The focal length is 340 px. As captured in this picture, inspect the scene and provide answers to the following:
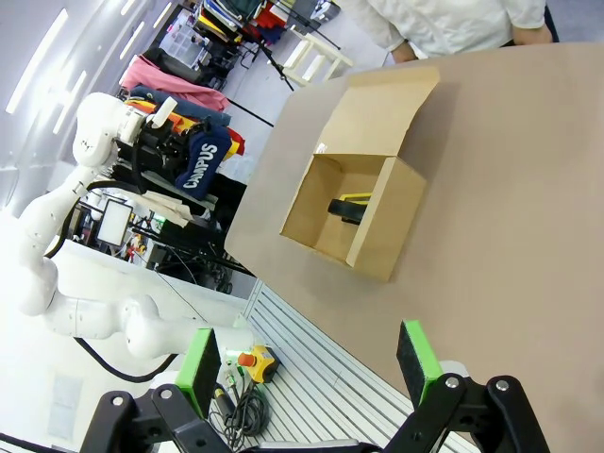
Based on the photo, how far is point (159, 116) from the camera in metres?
0.653

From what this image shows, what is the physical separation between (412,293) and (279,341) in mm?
551

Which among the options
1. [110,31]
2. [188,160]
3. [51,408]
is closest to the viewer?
[188,160]

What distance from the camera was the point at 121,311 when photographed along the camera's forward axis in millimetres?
854

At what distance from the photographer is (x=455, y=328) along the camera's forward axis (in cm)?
41.3

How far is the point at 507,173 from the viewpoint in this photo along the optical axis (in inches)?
16.45

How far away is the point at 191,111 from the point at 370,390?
178.5cm

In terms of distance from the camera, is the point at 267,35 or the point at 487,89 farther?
the point at 267,35

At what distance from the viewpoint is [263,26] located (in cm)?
397.4

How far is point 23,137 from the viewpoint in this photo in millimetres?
2832

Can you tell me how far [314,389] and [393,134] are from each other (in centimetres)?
59.4

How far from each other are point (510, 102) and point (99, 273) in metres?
1.990

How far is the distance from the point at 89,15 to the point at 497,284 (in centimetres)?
465.9

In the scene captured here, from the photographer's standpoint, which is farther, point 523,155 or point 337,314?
point 337,314

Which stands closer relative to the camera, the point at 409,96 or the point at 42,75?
the point at 409,96

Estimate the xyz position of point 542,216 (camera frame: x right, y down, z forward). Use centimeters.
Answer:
(30.4, -2.3, 35.9)

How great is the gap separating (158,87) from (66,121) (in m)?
4.070

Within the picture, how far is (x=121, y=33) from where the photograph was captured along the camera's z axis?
482.0 centimetres

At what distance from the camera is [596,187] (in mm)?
302

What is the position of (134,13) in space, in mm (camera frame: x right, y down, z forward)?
(-3119, -4100, 4857)

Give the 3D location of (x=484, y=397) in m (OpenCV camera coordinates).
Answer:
(0.064, 0.057, 0.099)

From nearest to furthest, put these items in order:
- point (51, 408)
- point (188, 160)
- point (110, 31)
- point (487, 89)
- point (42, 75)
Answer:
point (487, 89), point (188, 160), point (51, 408), point (42, 75), point (110, 31)

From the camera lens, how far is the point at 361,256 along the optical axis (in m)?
0.498
